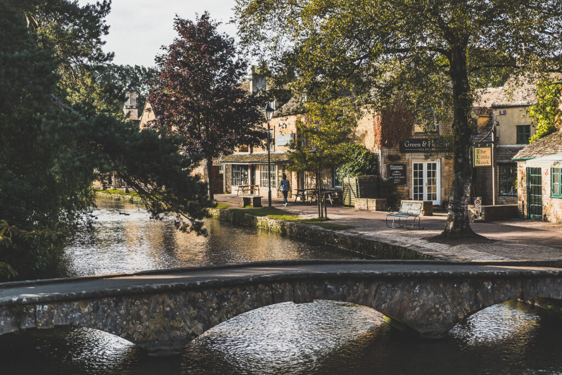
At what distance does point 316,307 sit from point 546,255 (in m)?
5.75

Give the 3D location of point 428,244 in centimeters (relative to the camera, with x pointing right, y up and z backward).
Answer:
(413, -158, -1488)

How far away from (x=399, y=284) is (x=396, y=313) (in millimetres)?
513

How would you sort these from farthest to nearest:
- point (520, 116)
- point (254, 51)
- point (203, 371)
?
1. point (520, 116)
2. point (254, 51)
3. point (203, 371)

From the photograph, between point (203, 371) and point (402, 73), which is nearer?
point (203, 371)

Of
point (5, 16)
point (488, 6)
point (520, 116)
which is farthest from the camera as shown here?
point (520, 116)

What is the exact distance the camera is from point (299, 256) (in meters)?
16.1

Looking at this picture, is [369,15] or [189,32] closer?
[369,15]

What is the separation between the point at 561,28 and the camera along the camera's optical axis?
540 inches

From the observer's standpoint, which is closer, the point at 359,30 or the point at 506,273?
the point at 506,273

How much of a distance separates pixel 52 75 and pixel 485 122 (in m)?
25.7

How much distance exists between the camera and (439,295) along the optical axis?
920 centimetres

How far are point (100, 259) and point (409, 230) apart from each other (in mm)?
10004

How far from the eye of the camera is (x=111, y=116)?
9555mm

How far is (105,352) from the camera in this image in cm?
902

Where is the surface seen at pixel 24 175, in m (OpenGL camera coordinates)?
(-5.43, 0.26, -11.23)

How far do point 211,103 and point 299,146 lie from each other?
8756mm

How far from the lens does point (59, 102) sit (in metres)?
11.0

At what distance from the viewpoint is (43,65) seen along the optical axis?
10.3m

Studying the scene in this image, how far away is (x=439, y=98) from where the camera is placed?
16.1 metres

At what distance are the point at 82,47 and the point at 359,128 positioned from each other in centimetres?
1455

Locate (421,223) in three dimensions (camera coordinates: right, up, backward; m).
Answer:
(5.36, -1.38, -20.20)

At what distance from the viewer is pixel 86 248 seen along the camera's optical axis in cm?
1856
